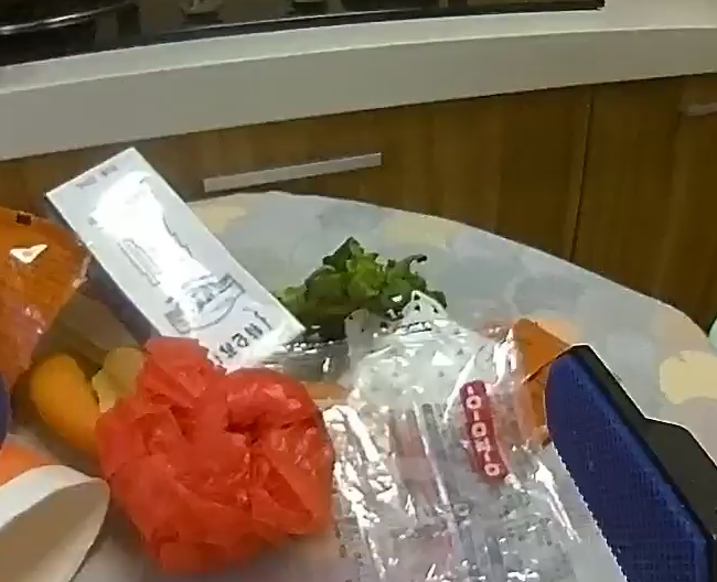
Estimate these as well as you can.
The distance between the lens and pixel (302, 45) is 488 mm.
The picture puts pixel (474, 514) at a depth of 249 mm.
The vector from pixel (169, 400) to pixel (31, 315) has a length of 96 mm.
